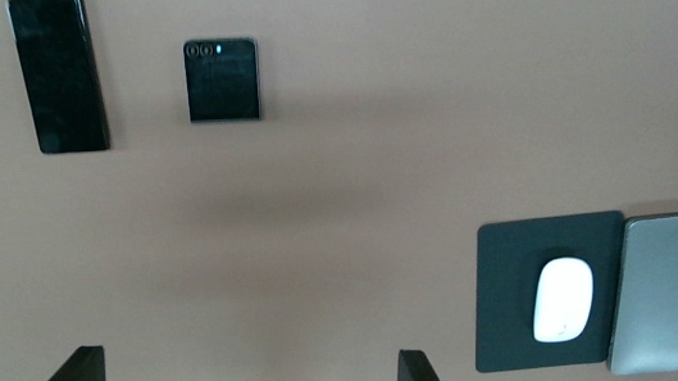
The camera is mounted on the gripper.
Suppose the camera were aimed squarely at the phone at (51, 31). Which way, left or right, should it pan to center the white mouse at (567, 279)?
Right.
If the wrist camera were aimed at the phone, which way should it pan to aim at the grey laptop, left or right?
Right.
Of left or right, which half of the picture contains the white mouse?
Right.
Poking the grey laptop so it moves away from the image's vertical centre line: right or left side?
Left.
